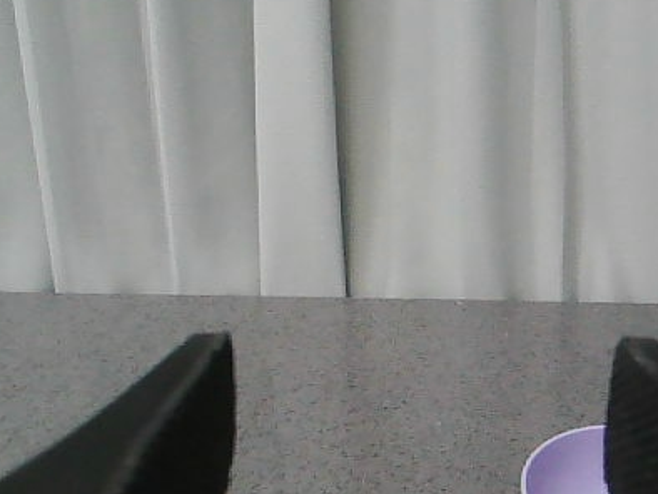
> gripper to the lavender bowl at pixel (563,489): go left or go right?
Right
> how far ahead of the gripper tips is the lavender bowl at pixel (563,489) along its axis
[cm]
Approx. 32.2 centimeters
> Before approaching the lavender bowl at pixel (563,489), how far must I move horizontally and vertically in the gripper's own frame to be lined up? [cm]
9.2 centimeters to the right, 30.0 centimeters down
